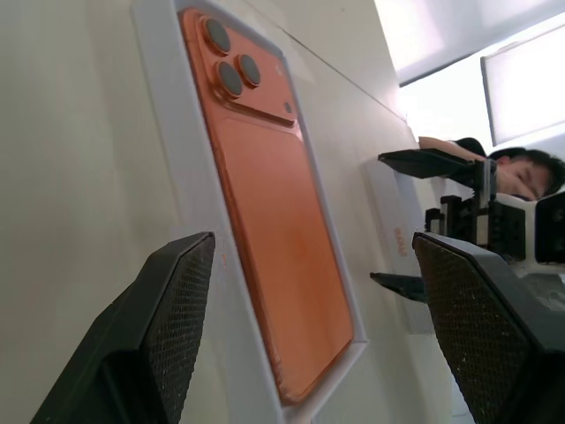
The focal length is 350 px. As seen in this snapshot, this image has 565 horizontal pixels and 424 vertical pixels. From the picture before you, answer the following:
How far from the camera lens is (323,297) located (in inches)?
6.70

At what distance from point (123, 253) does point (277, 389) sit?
0.07m

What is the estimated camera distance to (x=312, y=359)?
14.6 cm

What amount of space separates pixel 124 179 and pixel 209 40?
2.66 inches

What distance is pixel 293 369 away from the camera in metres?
0.13

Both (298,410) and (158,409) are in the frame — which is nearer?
(158,409)

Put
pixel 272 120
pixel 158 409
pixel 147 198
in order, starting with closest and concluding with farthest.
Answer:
pixel 158 409, pixel 147 198, pixel 272 120

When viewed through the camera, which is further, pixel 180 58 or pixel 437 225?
pixel 437 225

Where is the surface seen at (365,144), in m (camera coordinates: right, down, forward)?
(0.092, -0.078, 0.395)

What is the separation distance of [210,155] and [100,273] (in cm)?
5.3

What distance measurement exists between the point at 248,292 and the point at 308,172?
0.307 ft

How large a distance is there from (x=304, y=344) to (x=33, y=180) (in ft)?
0.36

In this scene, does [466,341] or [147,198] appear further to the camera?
[147,198]

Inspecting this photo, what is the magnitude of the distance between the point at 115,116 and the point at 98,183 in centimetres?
2.8

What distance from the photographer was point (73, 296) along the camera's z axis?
3.73 inches

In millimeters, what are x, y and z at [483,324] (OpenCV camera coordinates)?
(39, 22, 68)

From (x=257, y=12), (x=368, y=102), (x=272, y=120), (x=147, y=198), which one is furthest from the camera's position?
(x=368, y=102)

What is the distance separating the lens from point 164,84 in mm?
136

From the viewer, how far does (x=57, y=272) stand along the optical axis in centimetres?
9.4

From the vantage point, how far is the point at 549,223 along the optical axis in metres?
0.22

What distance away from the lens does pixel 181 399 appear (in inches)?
2.87

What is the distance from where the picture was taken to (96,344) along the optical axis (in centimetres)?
5.9

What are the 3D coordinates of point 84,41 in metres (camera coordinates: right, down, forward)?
(-0.071, -0.061, 0.123)
